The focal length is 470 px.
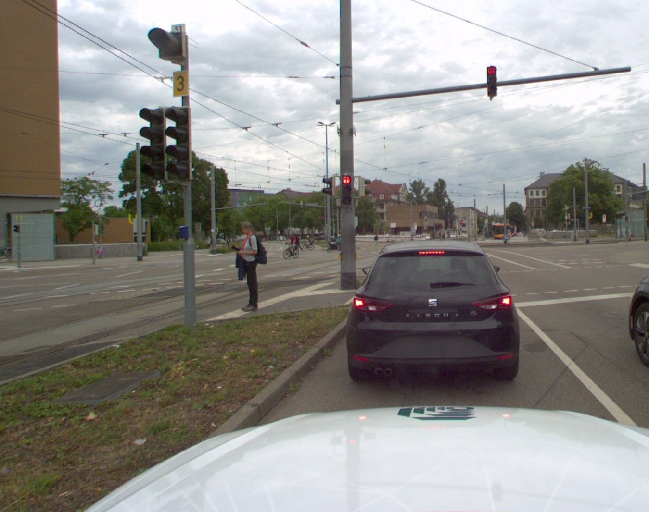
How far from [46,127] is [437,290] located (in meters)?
77.4

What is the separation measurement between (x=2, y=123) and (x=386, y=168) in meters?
59.8

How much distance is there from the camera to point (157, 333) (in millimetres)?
7903

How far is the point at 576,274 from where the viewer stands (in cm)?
1585

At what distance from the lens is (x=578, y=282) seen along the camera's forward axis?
520 inches

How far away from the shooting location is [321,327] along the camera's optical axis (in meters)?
7.27

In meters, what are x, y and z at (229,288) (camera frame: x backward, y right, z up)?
(-15.95, -2.74, -1.01)

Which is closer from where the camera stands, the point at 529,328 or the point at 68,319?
the point at 529,328

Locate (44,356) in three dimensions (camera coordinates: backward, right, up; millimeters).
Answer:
(-7637, -3706, -1347)

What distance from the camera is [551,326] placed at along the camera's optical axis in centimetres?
690

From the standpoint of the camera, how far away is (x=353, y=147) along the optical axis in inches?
519

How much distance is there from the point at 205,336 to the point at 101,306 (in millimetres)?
6395

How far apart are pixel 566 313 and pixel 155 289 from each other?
12.6 meters

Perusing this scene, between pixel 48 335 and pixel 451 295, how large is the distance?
25.2 ft

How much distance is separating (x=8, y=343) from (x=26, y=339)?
320mm

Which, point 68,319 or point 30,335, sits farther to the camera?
point 68,319

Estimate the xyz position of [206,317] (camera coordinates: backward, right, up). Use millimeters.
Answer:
(-9895, -2112, -1152)

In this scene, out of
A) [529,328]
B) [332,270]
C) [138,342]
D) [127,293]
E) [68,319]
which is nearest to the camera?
[529,328]

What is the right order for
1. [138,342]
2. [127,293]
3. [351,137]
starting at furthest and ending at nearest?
[127,293]
[351,137]
[138,342]

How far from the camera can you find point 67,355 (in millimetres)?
7523

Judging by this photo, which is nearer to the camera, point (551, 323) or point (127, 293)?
point (551, 323)

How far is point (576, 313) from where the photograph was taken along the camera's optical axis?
310 inches

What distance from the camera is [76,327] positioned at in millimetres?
10099
